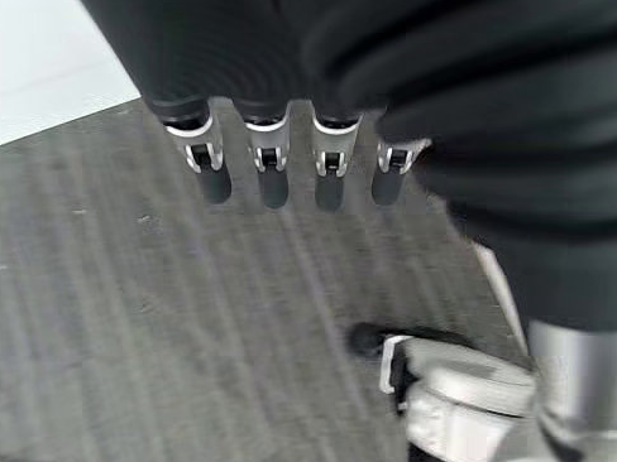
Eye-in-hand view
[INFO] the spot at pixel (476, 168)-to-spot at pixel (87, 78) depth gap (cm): 60.3
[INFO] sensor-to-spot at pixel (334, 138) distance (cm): 16.1
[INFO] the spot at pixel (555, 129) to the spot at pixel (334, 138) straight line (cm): 11.5
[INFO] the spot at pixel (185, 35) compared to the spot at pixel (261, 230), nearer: spot at pixel (185, 35)
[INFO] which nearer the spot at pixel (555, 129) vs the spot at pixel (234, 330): spot at pixel (555, 129)
